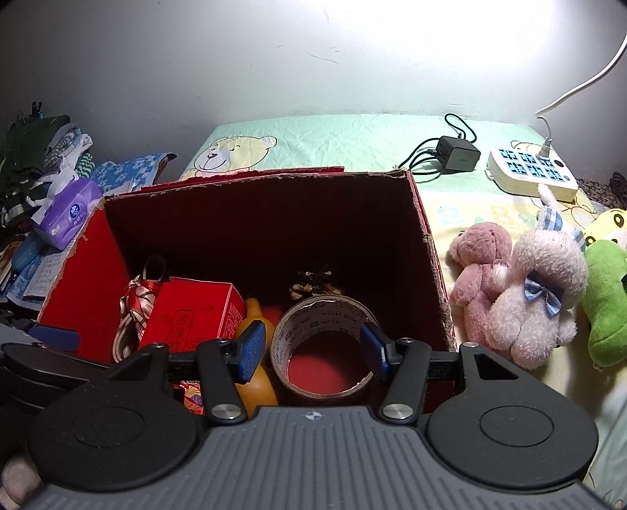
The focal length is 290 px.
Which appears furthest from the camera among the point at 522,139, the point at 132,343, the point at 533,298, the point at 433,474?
the point at 522,139

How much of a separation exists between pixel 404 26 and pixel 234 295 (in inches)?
21.78

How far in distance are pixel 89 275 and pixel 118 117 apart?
0.60 m

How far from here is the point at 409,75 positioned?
1.621ft

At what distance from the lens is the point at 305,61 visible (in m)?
0.49

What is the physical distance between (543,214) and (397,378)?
0.29m

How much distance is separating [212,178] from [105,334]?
19.2cm

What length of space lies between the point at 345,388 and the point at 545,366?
21.2 centimetres

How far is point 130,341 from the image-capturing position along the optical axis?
0.794 feet

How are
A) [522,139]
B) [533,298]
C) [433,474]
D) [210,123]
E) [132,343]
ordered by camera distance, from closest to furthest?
[433,474]
[533,298]
[132,343]
[522,139]
[210,123]

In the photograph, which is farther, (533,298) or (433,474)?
(533,298)

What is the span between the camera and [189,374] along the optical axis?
84mm

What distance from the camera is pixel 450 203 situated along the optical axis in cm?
37.2

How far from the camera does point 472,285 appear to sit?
0.25 m

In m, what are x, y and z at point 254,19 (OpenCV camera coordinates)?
(-0.116, -0.454, 0.421)

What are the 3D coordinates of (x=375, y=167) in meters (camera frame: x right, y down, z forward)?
(0.096, -0.136, 0.438)

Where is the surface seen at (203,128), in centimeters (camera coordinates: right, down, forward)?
(-26.4, -30.0, 61.8)

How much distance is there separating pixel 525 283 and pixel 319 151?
0.39m

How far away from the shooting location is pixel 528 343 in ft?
0.57

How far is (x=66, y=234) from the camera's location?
0.42 metres

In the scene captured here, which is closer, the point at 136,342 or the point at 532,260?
the point at 532,260

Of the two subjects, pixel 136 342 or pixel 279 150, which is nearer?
pixel 136 342

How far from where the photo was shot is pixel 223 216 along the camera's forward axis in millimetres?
252
